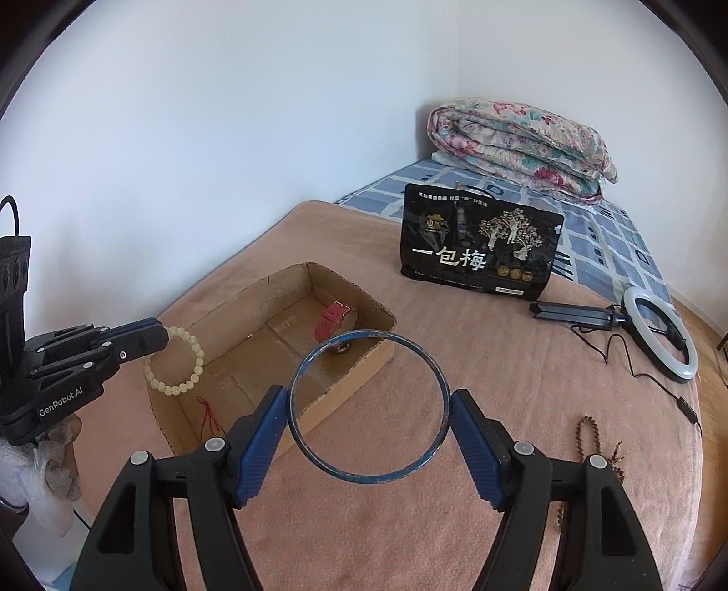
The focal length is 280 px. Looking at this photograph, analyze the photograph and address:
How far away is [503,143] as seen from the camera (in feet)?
2.584

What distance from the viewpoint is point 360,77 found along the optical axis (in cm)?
54.8

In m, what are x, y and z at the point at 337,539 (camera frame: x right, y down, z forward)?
(-0.026, 0.201, 0.191)

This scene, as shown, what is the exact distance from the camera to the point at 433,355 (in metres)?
0.335

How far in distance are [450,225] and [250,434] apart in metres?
0.373

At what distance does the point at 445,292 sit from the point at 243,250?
396 millimetres

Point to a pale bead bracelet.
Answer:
(175,359)

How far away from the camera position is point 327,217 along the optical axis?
0.570 m

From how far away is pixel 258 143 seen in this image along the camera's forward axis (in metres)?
0.432

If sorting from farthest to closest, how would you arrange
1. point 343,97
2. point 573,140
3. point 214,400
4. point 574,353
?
1. point 573,140
2. point 343,97
3. point 574,353
4. point 214,400

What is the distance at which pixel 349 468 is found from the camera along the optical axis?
241 millimetres

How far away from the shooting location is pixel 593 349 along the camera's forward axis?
326 mm

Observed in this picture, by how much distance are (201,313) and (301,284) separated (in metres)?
0.174

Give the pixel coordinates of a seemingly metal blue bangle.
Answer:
(369,405)

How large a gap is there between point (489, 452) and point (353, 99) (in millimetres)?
792

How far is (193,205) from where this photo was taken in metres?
0.384

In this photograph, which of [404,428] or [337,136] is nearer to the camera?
[404,428]

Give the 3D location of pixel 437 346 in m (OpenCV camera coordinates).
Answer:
(0.089, 0.038, 0.345)

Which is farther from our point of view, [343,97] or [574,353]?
[343,97]
